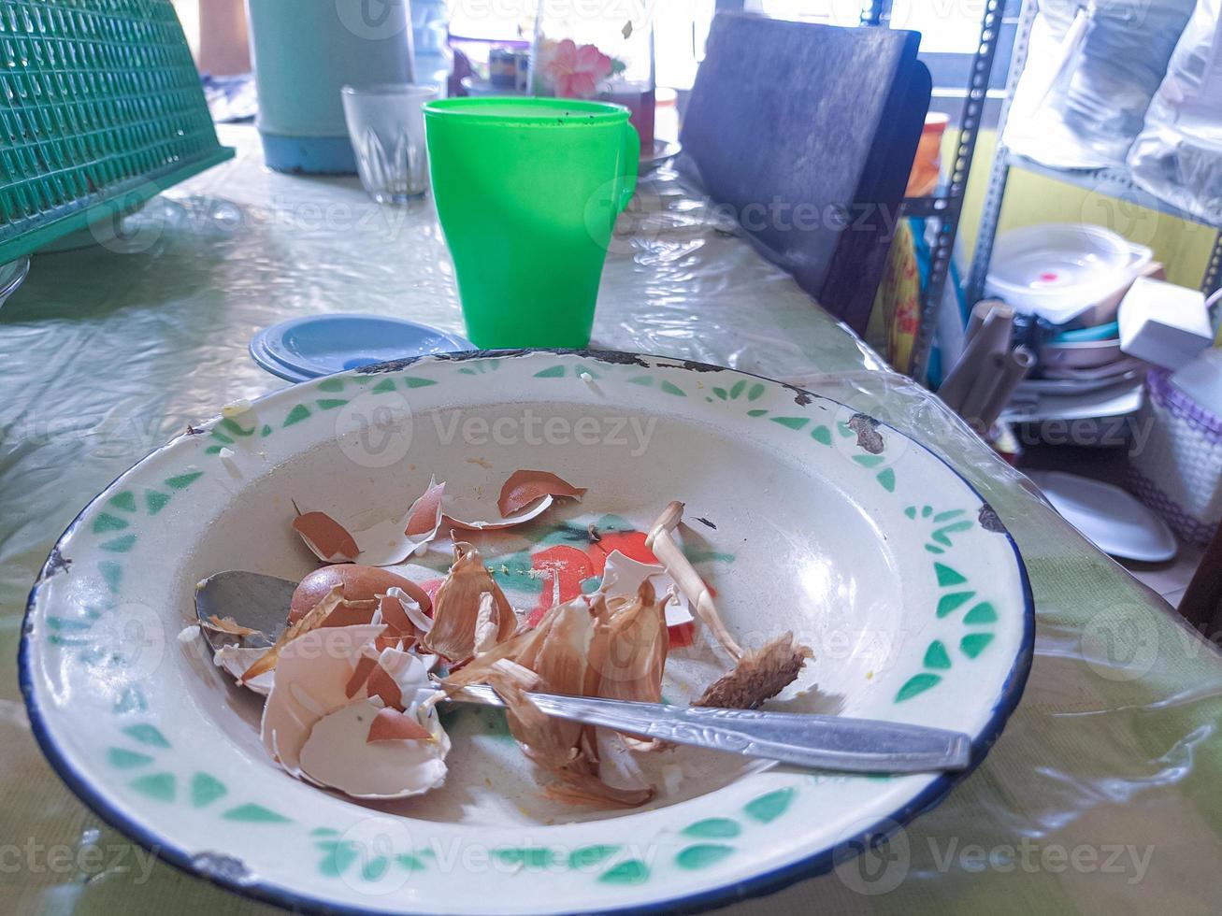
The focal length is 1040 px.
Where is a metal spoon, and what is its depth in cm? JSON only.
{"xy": [648, 718], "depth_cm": 24.7}
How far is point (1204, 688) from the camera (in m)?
0.29
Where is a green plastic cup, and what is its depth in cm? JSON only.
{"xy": [529, 209], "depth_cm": 41.2}
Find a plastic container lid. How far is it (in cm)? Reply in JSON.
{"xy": [343, 343], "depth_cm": 45.4}
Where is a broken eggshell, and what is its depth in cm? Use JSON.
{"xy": [310, 686], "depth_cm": 25.0}
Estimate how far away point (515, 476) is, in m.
0.36
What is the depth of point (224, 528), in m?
0.30
